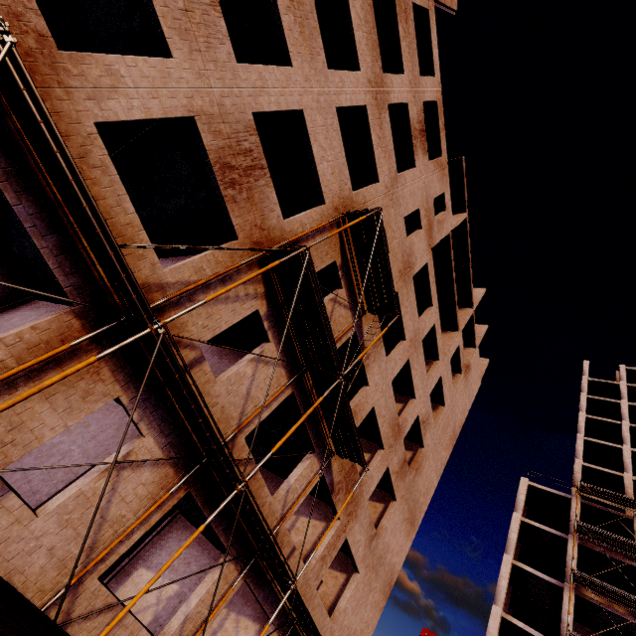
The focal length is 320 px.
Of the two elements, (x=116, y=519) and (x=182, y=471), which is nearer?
(x=116, y=519)

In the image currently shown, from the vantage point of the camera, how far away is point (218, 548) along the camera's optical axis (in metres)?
13.6

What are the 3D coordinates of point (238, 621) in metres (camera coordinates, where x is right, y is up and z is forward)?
(-2.87, -10.90, 11.42)

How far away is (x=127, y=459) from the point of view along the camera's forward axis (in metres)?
6.76

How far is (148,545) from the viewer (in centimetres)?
1504

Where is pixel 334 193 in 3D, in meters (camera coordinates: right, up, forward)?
(0.59, 4.48, 11.41)

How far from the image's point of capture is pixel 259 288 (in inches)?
360

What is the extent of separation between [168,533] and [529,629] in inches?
1021

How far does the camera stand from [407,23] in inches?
575

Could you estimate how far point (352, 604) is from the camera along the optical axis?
47.7ft

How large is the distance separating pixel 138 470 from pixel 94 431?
4.49 m

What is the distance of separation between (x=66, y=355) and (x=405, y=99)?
55.0 feet

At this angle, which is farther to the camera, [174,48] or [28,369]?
[174,48]

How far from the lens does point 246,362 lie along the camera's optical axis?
29.5ft

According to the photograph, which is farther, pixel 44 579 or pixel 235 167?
pixel 235 167

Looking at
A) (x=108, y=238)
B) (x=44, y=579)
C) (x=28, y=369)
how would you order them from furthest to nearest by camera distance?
(x=44, y=579)
(x=28, y=369)
(x=108, y=238)

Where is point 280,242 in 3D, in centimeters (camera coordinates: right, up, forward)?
(-113, 227, 962)

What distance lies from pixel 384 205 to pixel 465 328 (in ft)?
60.1

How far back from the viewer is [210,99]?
24.9ft

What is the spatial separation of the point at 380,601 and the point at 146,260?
66.4ft

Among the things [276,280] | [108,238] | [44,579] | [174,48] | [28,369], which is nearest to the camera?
[108,238]

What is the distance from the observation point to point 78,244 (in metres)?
5.84

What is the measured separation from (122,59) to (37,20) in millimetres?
1261
